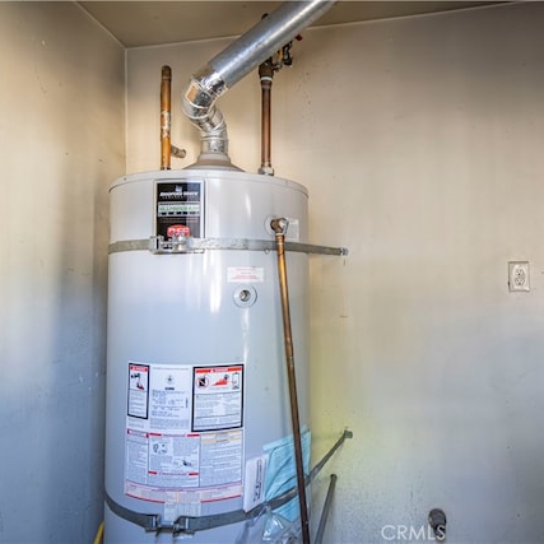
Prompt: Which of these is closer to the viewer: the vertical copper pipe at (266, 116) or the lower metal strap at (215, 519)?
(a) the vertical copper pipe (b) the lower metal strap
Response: b

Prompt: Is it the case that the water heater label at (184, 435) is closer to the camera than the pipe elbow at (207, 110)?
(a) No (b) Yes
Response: b

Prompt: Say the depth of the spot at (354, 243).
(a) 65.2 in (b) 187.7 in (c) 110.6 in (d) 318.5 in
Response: a

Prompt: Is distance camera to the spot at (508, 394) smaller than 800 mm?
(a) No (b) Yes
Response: a

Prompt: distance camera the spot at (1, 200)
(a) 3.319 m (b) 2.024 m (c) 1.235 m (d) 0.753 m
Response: c

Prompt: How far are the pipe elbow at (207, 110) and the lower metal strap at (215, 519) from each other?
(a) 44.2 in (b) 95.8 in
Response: a

